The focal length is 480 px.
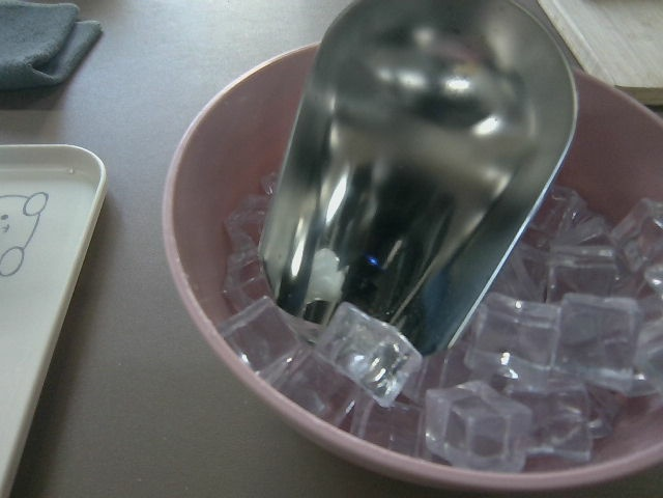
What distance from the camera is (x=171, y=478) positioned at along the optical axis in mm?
195

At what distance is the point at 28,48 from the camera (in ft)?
1.166

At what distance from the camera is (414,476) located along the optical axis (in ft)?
0.396

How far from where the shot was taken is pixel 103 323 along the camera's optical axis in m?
0.237

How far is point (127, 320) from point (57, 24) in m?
0.287

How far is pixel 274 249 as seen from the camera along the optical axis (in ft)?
0.587

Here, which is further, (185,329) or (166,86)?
(166,86)

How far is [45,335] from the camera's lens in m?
0.220

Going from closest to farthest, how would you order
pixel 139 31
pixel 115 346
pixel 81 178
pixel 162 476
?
pixel 162 476 < pixel 115 346 < pixel 81 178 < pixel 139 31

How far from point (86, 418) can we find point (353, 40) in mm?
192

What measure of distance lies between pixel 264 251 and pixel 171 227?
1.37 inches

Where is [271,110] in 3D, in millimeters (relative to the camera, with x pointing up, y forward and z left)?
(65, 222, 28)

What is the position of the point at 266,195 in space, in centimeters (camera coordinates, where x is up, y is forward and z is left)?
(2.7, 23.1, 3.1)

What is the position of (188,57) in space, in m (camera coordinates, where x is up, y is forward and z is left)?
(0.154, 0.383, 0.114)

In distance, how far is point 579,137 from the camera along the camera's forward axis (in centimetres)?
22.3

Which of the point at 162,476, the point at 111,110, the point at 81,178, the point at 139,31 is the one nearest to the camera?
the point at 162,476

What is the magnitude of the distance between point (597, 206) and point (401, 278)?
11.3cm

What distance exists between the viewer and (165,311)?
0.242m

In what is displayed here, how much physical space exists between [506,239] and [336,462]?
4.50 inches

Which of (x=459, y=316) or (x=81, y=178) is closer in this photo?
(x=459, y=316)

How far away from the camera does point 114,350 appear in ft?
0.748

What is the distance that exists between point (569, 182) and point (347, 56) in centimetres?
12.5

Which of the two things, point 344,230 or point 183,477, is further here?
point 183,477
